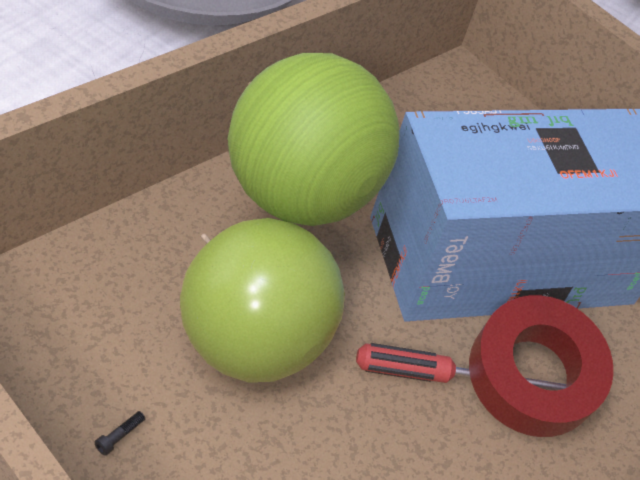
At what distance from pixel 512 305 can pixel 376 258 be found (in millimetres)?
78

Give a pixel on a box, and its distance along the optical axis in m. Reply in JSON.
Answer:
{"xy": [512, 210], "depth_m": 0.441}

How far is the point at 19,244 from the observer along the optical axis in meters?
0.473

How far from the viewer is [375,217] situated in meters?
0.519

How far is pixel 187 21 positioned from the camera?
0.578 meters

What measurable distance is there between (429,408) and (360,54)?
0.688 ft

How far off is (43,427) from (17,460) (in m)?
0.090

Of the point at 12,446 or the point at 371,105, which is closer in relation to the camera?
the point at 12,446

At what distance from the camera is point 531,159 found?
465 mm

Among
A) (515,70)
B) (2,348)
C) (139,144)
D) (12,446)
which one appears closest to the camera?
(12,446)

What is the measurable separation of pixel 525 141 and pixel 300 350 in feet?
0.491

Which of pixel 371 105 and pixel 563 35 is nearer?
pixel 371 105

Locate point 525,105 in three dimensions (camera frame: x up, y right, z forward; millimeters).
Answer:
(81, 124, 612)

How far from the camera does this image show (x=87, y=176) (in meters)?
0.473

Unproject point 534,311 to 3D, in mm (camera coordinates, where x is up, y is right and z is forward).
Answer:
(-33, 98, 464)

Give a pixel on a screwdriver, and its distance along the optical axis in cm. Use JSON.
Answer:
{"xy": [419, 365], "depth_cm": 45.8}

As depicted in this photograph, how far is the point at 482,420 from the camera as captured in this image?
0.459 metres

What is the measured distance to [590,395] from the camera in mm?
447

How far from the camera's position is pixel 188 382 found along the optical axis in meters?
0.443
